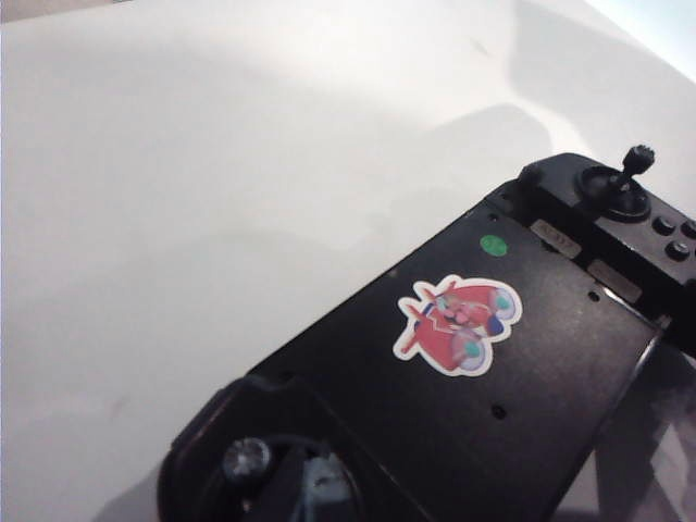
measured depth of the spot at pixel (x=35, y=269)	6.2 inches
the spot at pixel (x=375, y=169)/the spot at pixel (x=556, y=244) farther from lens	The spot at pixel (x=375, y=169)
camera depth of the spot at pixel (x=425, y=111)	10.3 inches
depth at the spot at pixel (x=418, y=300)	6.2 inches
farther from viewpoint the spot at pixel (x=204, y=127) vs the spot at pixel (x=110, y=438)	The spot at pixel (x=204, y=127)
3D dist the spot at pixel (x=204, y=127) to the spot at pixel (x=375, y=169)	3.0 inches
